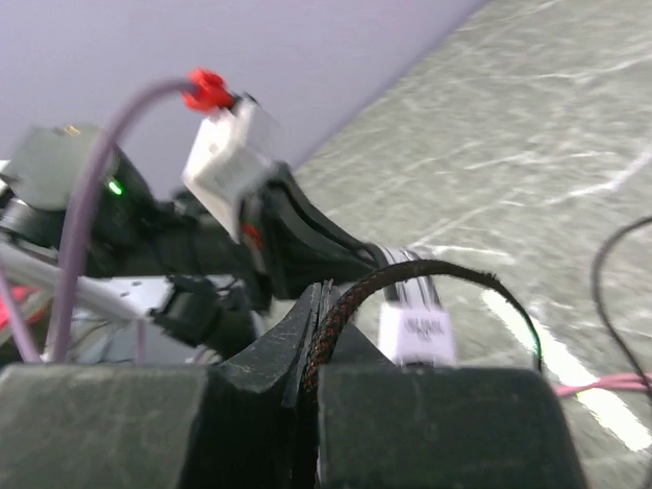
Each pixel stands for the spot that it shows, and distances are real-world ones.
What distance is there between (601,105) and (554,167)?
10.2cm

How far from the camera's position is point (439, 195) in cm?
56.2

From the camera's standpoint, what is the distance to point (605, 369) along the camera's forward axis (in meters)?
0.342

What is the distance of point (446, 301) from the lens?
467 mm

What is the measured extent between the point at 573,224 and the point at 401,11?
51.8 centimetres

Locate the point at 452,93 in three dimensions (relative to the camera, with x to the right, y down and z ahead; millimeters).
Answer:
(209, -249, 666)

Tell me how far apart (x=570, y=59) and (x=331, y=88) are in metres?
0.393

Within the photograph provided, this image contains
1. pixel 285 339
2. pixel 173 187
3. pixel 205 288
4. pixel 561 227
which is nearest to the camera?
pixel 285 339

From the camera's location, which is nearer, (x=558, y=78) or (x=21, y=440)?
(x=21, y=440)

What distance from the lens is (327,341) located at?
9.0 cm

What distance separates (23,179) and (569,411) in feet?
1.397

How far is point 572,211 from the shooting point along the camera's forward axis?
437mm

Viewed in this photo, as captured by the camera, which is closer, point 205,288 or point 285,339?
point 285,339

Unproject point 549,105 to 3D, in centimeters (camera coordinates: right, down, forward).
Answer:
(30.0, -18.6, 53.6)

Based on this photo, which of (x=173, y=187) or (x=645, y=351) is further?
(x=173, y=187)

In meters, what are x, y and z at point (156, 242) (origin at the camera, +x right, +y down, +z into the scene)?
(-0.113, -0.001, 0.276)

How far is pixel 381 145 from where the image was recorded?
701 millimetres

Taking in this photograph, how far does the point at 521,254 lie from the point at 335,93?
19.14 inches

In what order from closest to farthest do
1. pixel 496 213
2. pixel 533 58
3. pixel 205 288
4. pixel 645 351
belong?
pixel 645 351, pixel 496 213, pixel 205 288, pixel 533 58

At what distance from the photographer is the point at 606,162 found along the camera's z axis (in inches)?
17.48

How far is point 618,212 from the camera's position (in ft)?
1.337

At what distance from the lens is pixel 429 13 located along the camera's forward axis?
2.456 ft

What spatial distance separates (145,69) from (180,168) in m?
0.176
